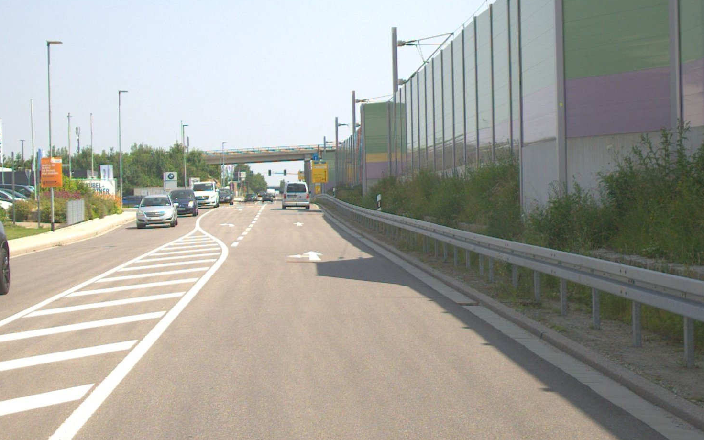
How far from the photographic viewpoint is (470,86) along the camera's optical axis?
2332 inches

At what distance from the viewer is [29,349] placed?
1598 centimetres

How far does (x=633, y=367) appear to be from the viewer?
1367 cm

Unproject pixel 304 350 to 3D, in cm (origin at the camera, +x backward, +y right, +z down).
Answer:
(-1546, -45, 122)

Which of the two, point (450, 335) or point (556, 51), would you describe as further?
point (556, 51)

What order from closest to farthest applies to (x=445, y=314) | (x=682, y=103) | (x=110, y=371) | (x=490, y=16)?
1. (x=110, y=371)
2. (x=445, y=314)
3. (x=682, y=103)
4. (x=490, y=16)

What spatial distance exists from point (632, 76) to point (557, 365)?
13.8 meters

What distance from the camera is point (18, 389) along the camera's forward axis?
497 inches

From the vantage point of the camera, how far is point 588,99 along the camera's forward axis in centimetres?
2855

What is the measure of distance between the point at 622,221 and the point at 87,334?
36.1 ft

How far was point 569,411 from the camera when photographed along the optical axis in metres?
11.4

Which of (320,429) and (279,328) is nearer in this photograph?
(320,429)

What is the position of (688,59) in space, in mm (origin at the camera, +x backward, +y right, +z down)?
(-26000, 5344, -2527)

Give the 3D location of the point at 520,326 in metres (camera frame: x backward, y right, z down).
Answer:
(-18.55, 1.91, 1.20)

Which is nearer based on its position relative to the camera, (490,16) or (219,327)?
(219,327)

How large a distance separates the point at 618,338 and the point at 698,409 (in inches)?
208

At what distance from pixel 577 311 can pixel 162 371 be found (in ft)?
22.8

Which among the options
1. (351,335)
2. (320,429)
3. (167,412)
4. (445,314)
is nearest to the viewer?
(320,429)

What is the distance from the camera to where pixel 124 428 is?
10406 millimetres

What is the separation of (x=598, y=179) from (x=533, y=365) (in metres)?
14.3

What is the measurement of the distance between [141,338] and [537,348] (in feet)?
13.1

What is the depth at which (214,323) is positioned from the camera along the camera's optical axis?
1843 cm

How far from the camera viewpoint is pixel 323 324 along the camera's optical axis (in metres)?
18.5
